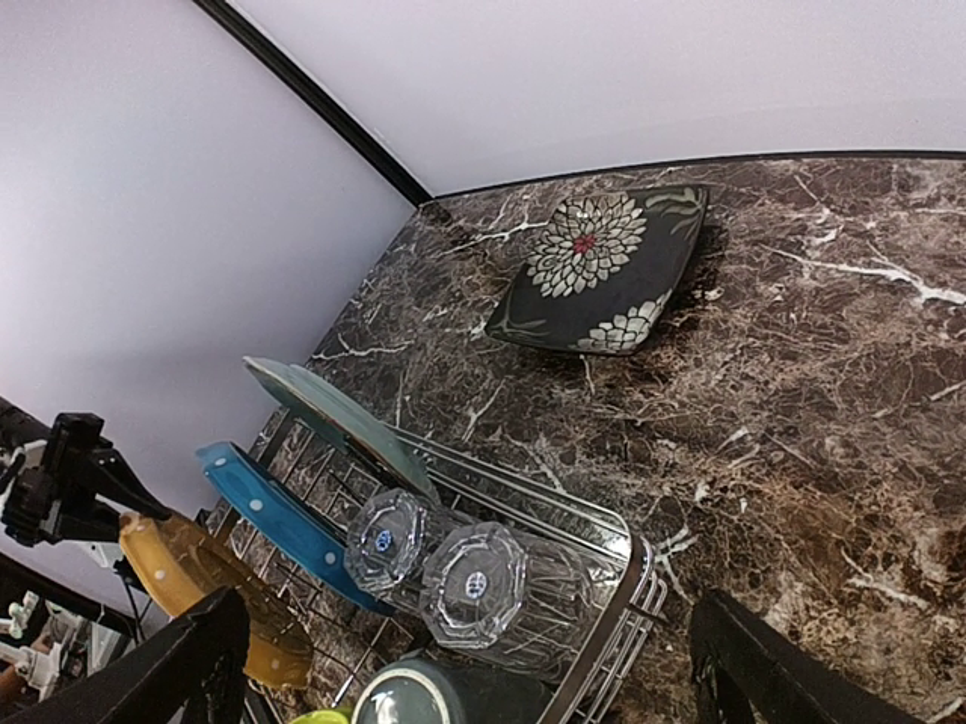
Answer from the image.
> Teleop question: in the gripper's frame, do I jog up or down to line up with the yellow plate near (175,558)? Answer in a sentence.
In the gripper frame, the vertical direction toward the yellow plate near (175,558) is down.
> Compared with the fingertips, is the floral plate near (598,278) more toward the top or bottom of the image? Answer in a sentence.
The floral plate near (598,278) is nearer the top of the image than the fingertips.
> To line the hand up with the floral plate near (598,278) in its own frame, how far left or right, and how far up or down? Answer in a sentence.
It's 11.9 cm to the right and 4.3 cm down.
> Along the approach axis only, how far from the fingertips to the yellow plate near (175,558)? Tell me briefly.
14.1 cm or so.
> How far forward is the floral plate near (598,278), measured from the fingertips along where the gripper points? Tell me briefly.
About 39.6 cm, forward only.
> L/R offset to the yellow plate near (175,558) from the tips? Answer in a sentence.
I'd say 19.4 cm to the left.
